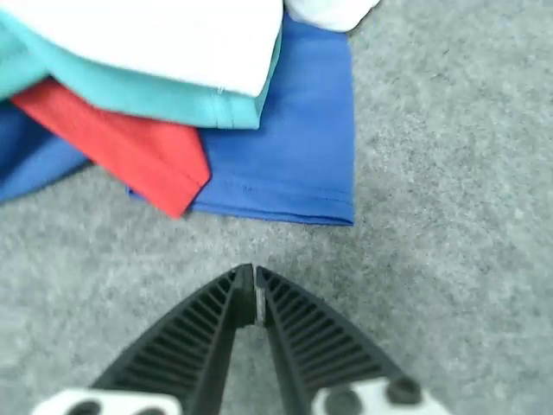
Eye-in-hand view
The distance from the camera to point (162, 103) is 14.8 centimeters.
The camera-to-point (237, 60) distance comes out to 14.7 centimeters.
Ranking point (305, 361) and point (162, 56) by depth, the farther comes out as point (162, 56).
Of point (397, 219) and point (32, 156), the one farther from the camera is point (397, 219).
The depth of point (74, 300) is 15.5 centimeters.
